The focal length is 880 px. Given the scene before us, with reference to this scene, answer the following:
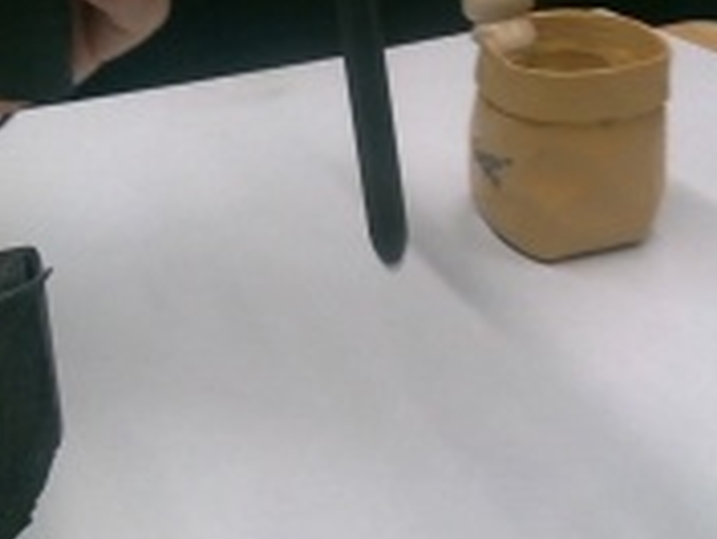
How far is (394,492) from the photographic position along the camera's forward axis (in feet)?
0.792

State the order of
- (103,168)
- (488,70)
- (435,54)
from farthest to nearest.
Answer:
(435,54) → (103,168) → (488,70)

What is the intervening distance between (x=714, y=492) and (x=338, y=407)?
4.30 inches

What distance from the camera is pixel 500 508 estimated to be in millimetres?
233

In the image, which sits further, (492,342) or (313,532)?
(492,342)

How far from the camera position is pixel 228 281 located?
1.108ft

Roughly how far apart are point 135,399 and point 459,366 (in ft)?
0.338

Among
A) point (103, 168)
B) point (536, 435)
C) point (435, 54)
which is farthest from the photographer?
point (435, 54)

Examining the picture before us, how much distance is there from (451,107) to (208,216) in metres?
0.161

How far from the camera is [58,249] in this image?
0.366 m

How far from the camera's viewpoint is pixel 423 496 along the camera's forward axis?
0.239m

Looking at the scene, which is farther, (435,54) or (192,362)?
(435,54)

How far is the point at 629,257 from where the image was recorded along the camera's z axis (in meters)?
0.335

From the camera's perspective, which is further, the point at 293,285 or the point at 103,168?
the point at 103,168

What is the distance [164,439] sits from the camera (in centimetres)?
26.6

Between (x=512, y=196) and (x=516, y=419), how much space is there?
0.099m

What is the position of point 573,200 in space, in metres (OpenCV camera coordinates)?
(0.079, -0.025, 0.319)

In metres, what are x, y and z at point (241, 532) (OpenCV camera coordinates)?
(-0.030, 0.068, 0.233)

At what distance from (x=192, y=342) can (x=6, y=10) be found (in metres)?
0.128

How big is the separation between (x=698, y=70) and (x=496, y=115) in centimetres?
24.0

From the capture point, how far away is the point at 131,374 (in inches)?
11.55

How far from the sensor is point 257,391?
0.926 ft

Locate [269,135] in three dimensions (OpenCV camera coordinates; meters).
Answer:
(-0.045, -0.069, 0.455)
